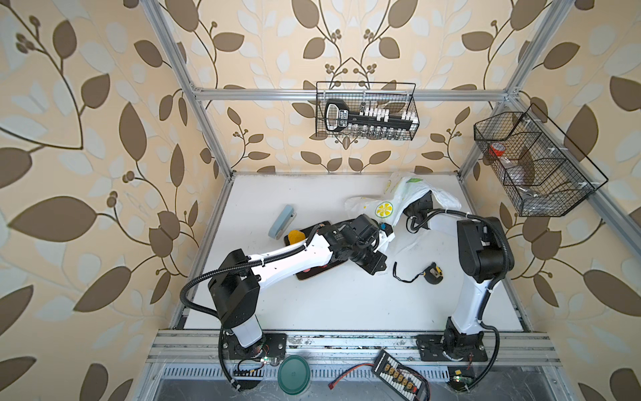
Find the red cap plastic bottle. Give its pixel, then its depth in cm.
(519, 171), 80.1 cm
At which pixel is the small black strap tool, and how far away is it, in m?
(433, 274), 0.877 m
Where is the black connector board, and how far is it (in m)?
(395, 375), 0.695 m
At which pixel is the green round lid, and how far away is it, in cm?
(294, 375), 62.5 cm
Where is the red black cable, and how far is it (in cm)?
(349, 371), 71.8 cm
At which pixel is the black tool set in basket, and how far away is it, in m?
(375, 121), 0.832 m
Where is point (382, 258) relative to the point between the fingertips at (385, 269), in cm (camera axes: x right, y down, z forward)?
-2.9, -5.6, -9.2
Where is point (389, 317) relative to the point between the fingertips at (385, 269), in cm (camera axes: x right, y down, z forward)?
2.9, 17.9, 6.8
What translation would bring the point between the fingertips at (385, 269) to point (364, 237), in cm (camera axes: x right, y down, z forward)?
-8.2, -12.1, -12.9
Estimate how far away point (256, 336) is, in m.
0.624
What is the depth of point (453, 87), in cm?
91.9
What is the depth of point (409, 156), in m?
1.186
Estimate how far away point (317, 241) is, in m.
0.560
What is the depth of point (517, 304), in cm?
87.6
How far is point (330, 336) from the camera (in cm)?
78.6
